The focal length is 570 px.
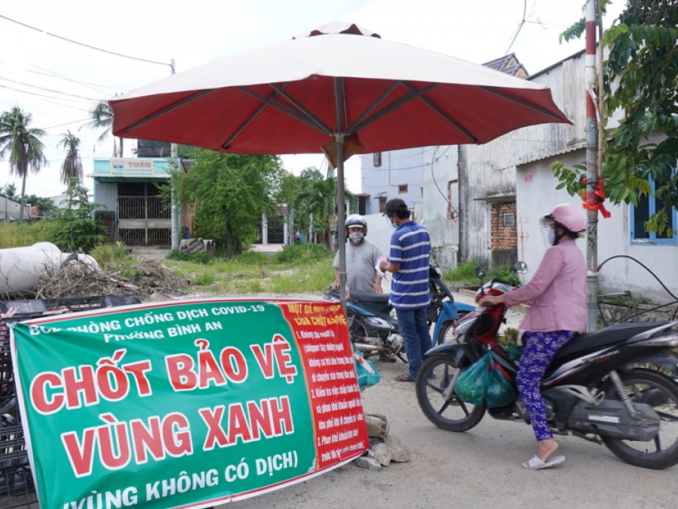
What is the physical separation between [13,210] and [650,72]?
2308 inches

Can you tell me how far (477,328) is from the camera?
4.23 meters

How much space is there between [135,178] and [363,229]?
93.9 ft

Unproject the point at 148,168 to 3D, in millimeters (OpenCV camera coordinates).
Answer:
(-10978, -4967, 32526)

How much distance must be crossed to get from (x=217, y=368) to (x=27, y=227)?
1148 inches

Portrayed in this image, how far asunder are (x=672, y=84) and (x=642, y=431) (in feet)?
13.3

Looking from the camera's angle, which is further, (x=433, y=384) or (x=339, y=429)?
(x=433, y=384)

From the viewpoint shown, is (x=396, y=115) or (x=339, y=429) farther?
(x=396, y=115)

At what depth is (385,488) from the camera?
3556 mm

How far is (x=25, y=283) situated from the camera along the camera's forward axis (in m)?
11.6

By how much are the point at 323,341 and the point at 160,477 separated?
1.36 meters

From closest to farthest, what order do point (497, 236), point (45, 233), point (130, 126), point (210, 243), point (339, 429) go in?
point (339, 429) → point (130, 126) → point (497, 236) → point (45, 233) → point (210, 243)

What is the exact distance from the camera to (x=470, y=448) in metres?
4.26

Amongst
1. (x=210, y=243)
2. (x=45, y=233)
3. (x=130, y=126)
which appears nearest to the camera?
(x=130, y=126)

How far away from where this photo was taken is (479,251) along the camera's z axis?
1781 cm

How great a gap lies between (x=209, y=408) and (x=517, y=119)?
347 cm

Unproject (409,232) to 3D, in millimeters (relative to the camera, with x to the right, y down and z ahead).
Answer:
(673, -207, 5540)

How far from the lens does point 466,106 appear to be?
15.9ft

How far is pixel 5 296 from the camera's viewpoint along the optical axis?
11583 mm

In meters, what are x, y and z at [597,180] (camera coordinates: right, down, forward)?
(2.62, -0.75, 5.91)

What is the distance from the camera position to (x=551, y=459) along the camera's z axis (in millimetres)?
3833

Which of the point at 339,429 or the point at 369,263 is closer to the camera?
the point at 339,429

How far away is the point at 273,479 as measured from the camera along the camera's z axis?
327cm
